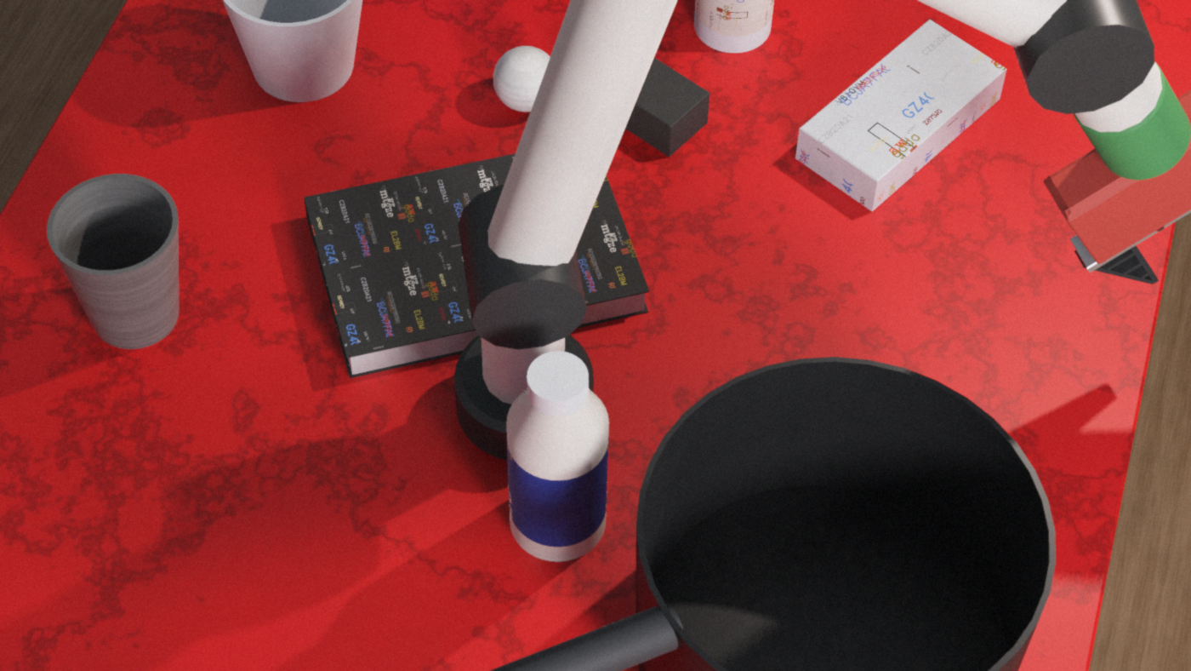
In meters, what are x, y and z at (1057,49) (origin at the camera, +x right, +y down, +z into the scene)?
(0.202, -0.125, 0.989)

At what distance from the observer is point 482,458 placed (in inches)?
48.64

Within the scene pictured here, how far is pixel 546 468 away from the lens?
1.13 metres

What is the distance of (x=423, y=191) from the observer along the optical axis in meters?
1.32

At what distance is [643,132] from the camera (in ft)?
4.48

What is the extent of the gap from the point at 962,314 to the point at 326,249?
0.37 m

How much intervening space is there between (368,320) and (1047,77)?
0.43m

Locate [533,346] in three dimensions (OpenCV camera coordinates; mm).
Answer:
(-32, 6, 1156)

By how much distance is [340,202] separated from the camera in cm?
131.5

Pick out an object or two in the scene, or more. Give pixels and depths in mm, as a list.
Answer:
- cup [116,240]: 1275 mm
- ball [520,77]: 1354 mm

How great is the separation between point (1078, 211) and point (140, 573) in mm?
519

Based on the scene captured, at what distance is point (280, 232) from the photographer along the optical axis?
1327mm

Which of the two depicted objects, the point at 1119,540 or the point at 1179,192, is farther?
the point at 1119,540

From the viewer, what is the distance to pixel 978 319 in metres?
1.30

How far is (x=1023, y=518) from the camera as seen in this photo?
1.12 meters

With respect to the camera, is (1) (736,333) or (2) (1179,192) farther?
(1) (736,333)

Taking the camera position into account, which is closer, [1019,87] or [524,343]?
[524,343]

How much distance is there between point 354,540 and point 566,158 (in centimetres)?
26.7
